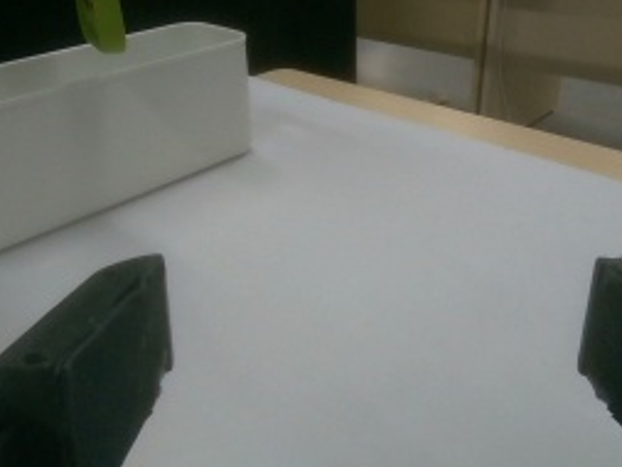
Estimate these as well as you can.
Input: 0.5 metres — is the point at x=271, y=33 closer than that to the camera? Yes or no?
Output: No
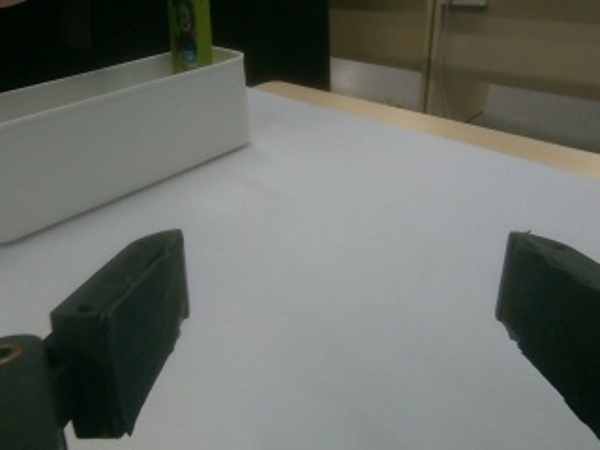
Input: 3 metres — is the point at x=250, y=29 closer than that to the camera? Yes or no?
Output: Yes
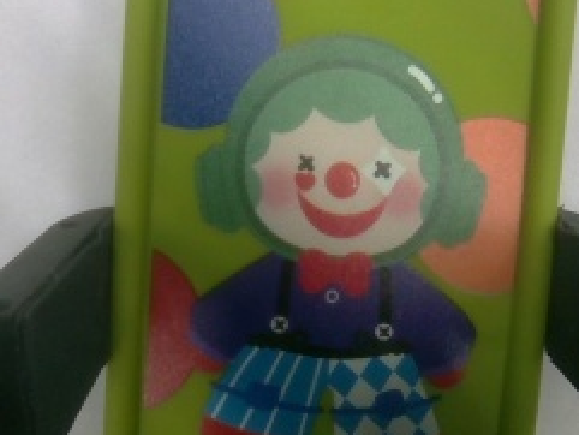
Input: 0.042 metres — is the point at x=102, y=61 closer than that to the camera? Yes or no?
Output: No
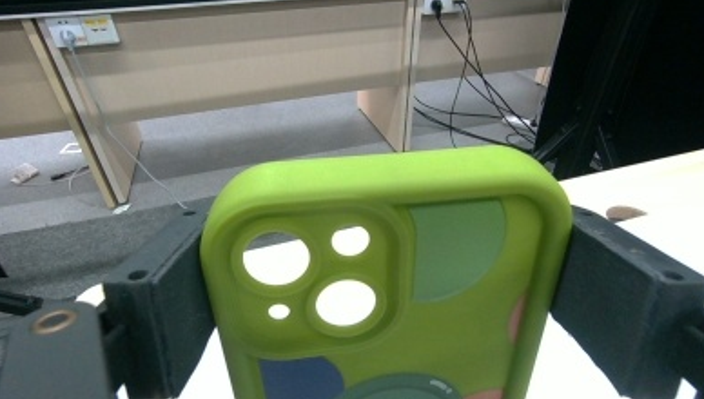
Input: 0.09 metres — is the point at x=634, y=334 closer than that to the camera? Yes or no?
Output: Yes
